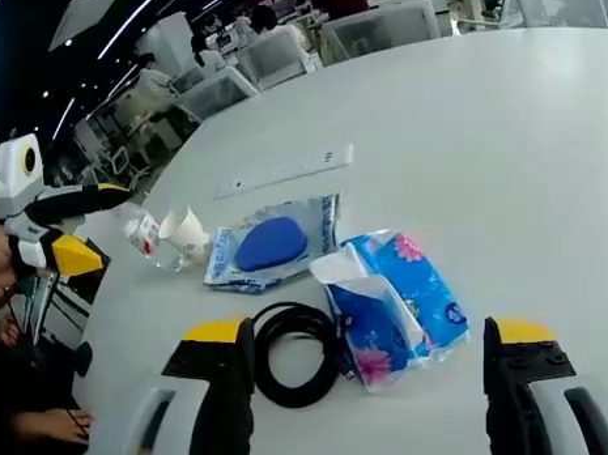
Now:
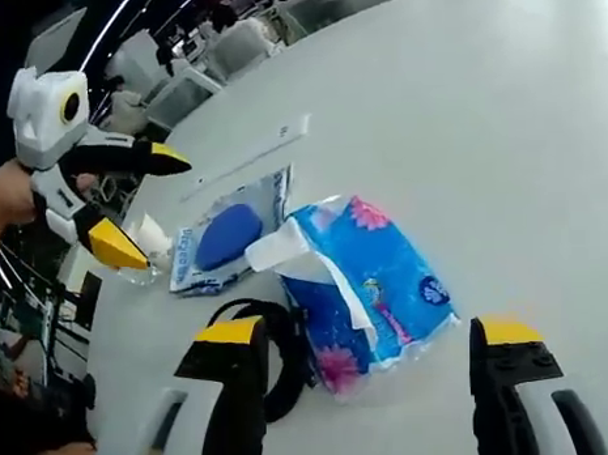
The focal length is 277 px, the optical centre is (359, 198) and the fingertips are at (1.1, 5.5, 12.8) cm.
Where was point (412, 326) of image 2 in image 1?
[437, 337]
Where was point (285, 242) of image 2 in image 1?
[346, 263]
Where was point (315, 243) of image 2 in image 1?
[371, 267]
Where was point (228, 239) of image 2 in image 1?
[272, 247]
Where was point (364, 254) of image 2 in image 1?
[404, 279]
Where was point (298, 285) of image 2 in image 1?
[345, 297]
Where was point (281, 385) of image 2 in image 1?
[320, 374]
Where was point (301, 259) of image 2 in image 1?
[365, 279]
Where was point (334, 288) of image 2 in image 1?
[383, 302]
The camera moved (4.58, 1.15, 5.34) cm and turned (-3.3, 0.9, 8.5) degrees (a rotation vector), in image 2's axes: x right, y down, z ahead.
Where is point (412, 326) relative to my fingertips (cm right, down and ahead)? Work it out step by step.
In image 1: (437, 337)
Lens distortion: too large to triangulate
Depth ≈ 16.2 cm
Right of the camera ≈ 3.4 cm
Down from the camera ≈ 8.2 cm
Offset = (right, down, depth) - fingertips = (3.4, 8.2, 16.2) - (1.1, 5.5, 12.8) = (2.3, 2.7, 3.4) cm
Would closing now pinch that exact spot? no
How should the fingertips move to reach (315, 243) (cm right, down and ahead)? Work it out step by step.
In image 1: (371, 267)
Lens distortion: small
Without the rotation = (371, 267) rotated by (3.3, -0.9, -8.5) degrees = (375, 248)
Shift in x = 375 - 315 = 60 px
Pixels from centre = 375 - 359 = 16 px
Depth = (focal length * move right - pixels from centre * move ahead) / shift = (277 * 4.58 - 16 * 5.34) / 60 = (1268.66 - 85.44) / 60 = 1183.22 / 60 = 19.7 cm
Right of the camera = (x - centre x) * depth / focal length = (315 - 359) * 19.7 / 277 = -3.1 cm
Down from the camera = (y - centre y) * depth / focal length = (243 - 198) * 19.7 / 277 = 3.2 cm
Offset = (right, down, depth) - fingertips = (-3.1, 3.2, 19.7) - (1.1, 5.5, 12.8) = (-4.2, -2.3, 6.9) cm
Would closing now pinch that exact spot? no
